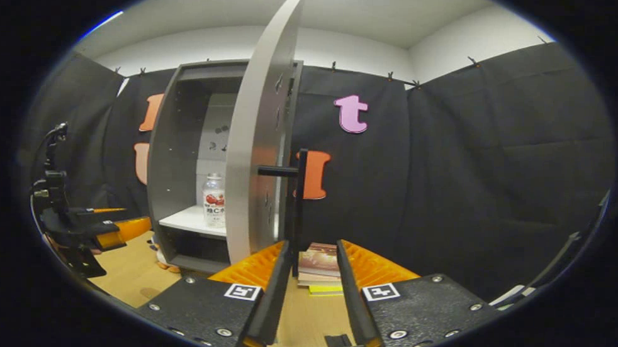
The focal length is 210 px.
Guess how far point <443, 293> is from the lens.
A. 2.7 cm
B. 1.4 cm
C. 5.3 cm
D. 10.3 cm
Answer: C.
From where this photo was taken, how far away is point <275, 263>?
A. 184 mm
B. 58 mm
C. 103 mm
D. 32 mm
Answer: C.
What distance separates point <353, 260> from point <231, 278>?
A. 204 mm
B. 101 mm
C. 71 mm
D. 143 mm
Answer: C.
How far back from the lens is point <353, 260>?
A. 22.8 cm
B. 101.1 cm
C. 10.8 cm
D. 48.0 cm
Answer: C.
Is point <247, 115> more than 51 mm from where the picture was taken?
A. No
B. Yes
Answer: B.
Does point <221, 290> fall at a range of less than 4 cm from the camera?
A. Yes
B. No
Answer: B.
